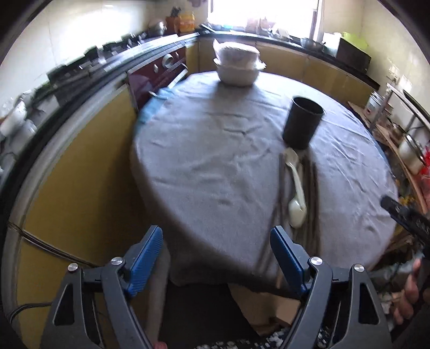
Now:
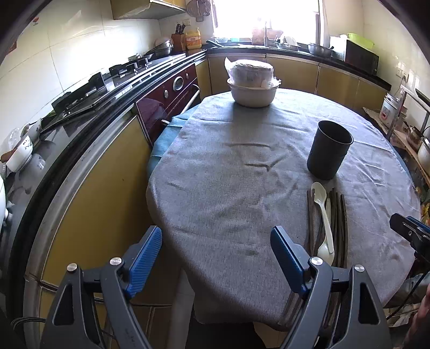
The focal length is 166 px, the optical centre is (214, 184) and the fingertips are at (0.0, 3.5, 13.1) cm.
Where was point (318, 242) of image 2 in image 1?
[289, 198]
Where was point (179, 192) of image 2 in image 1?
[161, 150]
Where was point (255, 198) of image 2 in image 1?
[230, 156]
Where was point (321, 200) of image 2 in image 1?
[292, 163]
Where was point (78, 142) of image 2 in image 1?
[68, 106]
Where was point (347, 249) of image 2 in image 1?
[319, 210]
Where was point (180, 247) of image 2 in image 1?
[157, 195]
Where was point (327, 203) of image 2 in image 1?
[299, 167]
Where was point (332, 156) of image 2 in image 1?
[304, 127]
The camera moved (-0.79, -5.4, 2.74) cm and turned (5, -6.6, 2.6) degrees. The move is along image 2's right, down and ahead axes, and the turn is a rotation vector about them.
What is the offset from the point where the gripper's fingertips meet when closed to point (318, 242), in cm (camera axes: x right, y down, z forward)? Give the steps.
In image 1: (289, 198)
Lens distortion: too large to triangulate
Estimated depth ≈ 22.0 cm
Right of the camera ≈ 17.0 cm
Down from the camera ≈ 9.5 cm
Offset = (right, down, depth) - fingertips = (17.0, 9.5, 22.0) - (0.0, 3.5, 13.1) = (17.0, 6.0, 8.9) cm
Between the fingers? no
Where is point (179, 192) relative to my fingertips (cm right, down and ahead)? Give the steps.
In image 1: (161, 150)
Lens distortion: too large to triangulate
Estimated depth ≈ 31.5 cm
Right of the camera = (x - centre x) × depth / focal length = (179 - 214) × 31.5 / 166 = -6.6 cm
Down from the camera = (y - centre y) × depth / focal length = (192 - 184) × 31.5 / 166 = 1.5 cm
Offset = (right, down, depth) - fingertips = (-6.6, 1.5, 31.5) - (0.0, 3.5, 13.1) = (-6.6, -2.0, 18.4) cm
Between the fingers? no
